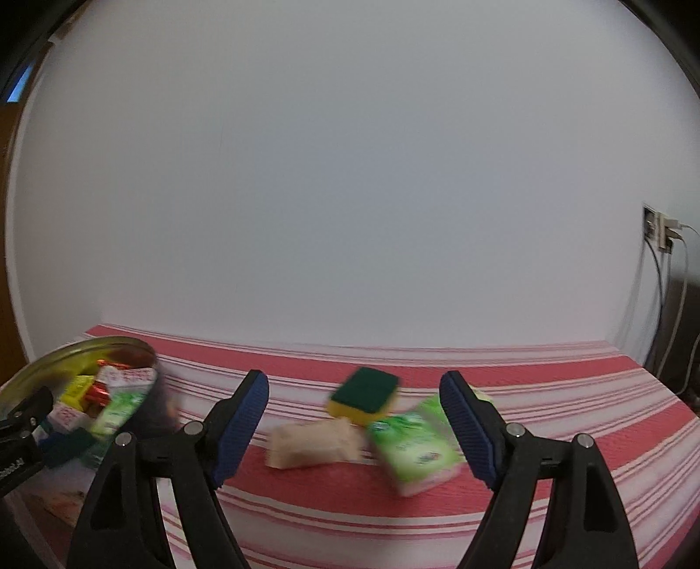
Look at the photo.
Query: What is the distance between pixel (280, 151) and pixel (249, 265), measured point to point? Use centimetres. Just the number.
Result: 17.6
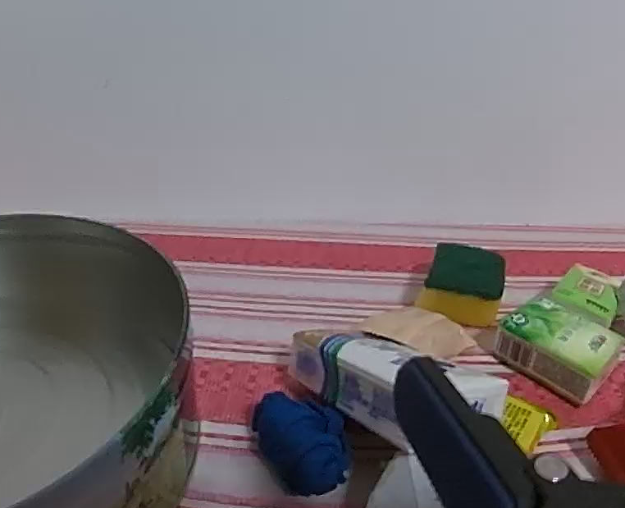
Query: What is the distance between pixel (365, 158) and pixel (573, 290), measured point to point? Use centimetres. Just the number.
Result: 21.7
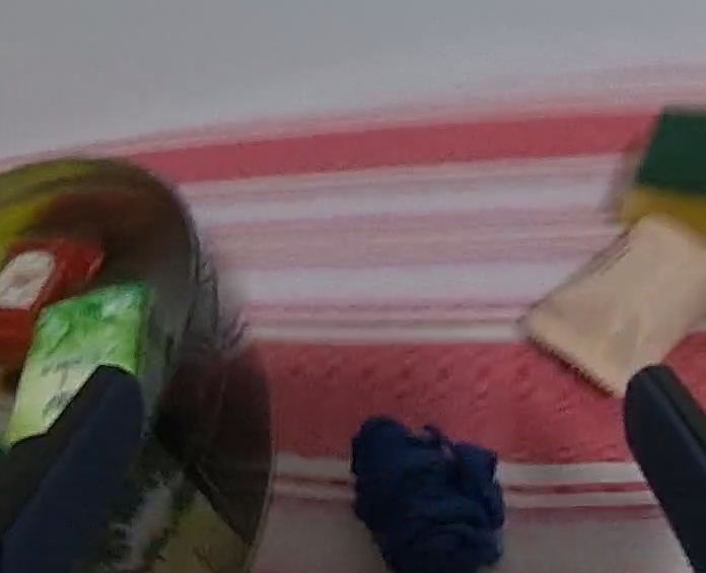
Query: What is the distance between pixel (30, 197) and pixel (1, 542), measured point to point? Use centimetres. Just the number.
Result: 24.5
